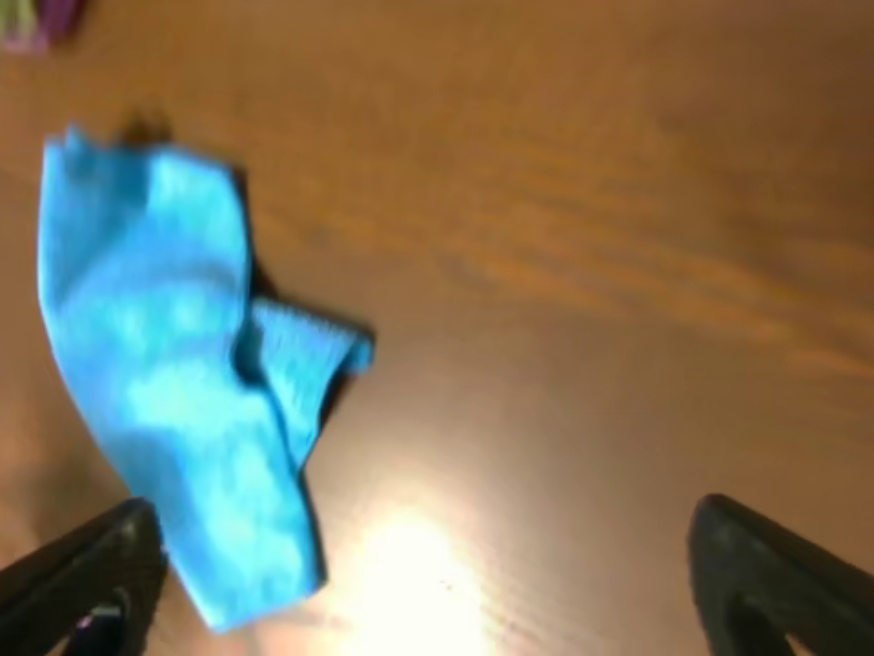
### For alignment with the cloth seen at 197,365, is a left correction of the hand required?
yes

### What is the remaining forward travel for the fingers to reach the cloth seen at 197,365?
21.1 cm

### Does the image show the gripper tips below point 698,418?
yes

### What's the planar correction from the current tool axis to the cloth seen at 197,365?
12.1 cm left; 8.2 cm down

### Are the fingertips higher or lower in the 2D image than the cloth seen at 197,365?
lower

